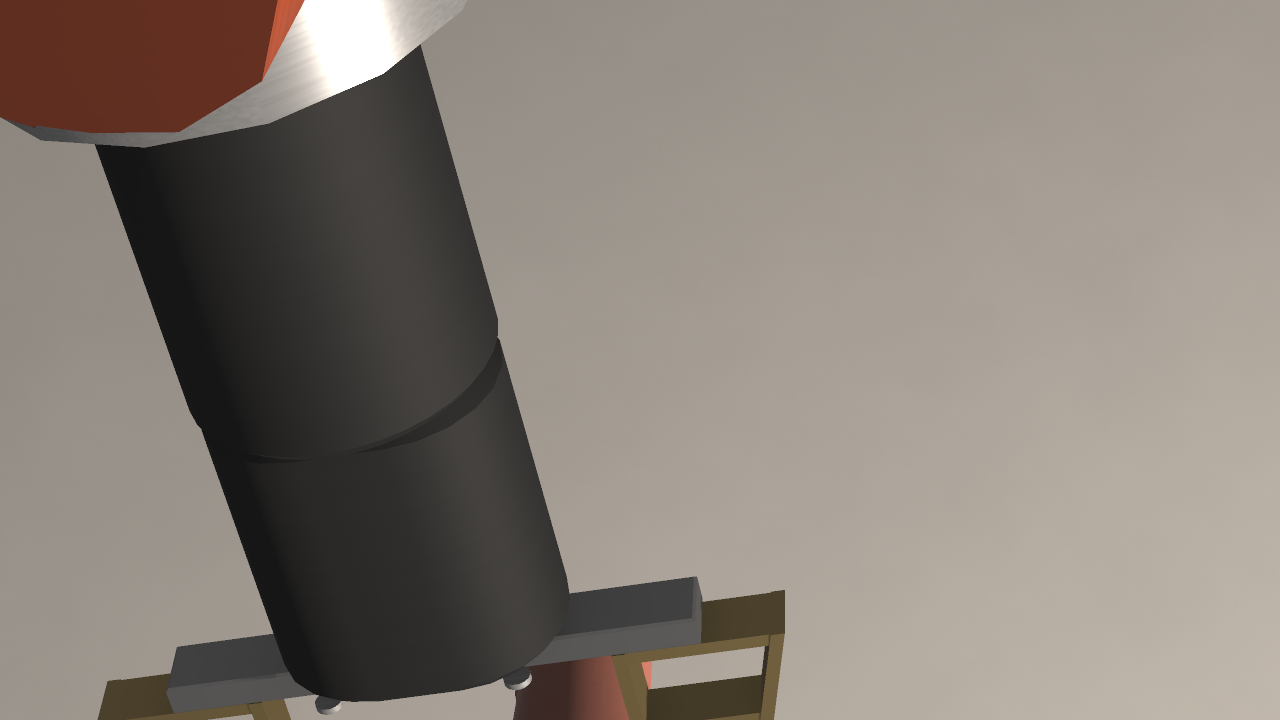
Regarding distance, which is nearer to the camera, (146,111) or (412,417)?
(146,111)

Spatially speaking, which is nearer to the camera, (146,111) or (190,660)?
(146,111)

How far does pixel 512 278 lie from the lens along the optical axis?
3.866 ft

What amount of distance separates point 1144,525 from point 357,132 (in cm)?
67.0

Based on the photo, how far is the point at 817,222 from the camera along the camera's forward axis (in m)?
1.192

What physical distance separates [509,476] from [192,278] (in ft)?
0.230

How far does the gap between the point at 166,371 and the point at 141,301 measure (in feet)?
0.104

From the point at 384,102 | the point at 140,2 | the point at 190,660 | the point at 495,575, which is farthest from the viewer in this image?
the point at 190,660

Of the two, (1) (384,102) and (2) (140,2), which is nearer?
(2) (140,2)

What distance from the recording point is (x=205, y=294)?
1.677 feet

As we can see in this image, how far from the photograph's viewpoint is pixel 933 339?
3.823 feet

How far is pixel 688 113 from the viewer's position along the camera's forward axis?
1.218 m

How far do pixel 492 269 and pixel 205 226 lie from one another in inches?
26.72

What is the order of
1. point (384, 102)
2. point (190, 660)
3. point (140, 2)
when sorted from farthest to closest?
1. point (190, 660)
2. point (384, 102)
3. point (140, 2)

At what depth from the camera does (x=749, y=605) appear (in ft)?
1.901

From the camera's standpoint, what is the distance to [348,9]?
47.1cm

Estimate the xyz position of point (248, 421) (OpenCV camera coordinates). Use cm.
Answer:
(-6.3, 1.0, 52.5)

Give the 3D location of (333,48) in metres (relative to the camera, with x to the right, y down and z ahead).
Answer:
(-0.045, -0.045, 0.473)

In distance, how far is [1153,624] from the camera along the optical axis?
1.105 metres

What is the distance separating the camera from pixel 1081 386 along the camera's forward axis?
115.5 centimetres

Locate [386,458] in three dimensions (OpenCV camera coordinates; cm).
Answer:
(-4.2, 1.6, 53.5)

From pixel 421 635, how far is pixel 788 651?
0.552m

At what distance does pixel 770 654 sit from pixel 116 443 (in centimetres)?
60.4
